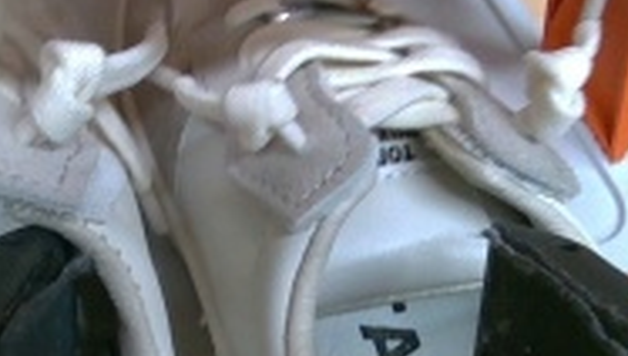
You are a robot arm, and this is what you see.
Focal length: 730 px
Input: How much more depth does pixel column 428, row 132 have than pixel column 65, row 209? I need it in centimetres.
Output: 3.3
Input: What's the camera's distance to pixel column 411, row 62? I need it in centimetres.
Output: 12.4
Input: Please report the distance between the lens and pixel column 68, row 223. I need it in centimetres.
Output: 9.4
